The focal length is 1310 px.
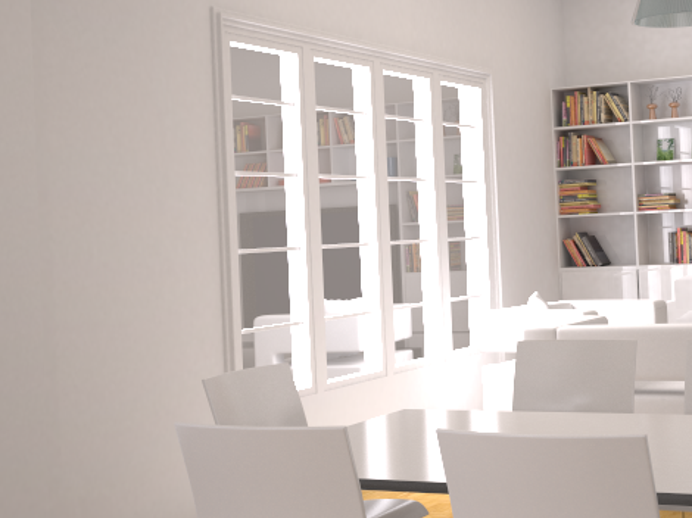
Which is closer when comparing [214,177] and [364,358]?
[214,177]

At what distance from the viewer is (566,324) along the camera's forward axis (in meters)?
6.63

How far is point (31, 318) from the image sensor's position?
206 inches

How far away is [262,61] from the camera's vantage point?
7.03 meters

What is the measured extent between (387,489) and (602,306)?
555 cm

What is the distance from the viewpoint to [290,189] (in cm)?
723

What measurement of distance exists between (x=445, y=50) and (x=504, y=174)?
1.22 meters

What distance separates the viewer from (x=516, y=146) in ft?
32.2

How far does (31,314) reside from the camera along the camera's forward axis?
522 cm

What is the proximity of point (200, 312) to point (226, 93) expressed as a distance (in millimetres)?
1121

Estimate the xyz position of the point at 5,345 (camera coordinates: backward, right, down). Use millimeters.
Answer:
(-5105, -1279, 321)

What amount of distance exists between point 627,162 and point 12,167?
639 centimetres

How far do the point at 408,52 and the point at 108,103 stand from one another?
9.50 feet

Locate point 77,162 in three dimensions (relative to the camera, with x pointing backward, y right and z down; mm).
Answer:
(-5724, -1145, -417)

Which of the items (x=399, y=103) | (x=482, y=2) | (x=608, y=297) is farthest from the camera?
(x=608, y=297)

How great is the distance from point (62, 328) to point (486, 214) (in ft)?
14.3

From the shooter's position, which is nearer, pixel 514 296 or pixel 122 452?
pixel 122 452

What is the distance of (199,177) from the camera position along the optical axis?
6.45m

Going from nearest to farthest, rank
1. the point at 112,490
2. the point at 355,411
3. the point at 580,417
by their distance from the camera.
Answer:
the point at 580,417, the point at 112,490, the point at 355,411

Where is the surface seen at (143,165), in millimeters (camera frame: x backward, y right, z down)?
(-6095, -923, -432)

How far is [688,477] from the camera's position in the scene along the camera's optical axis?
10.4ft

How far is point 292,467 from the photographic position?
3.03m
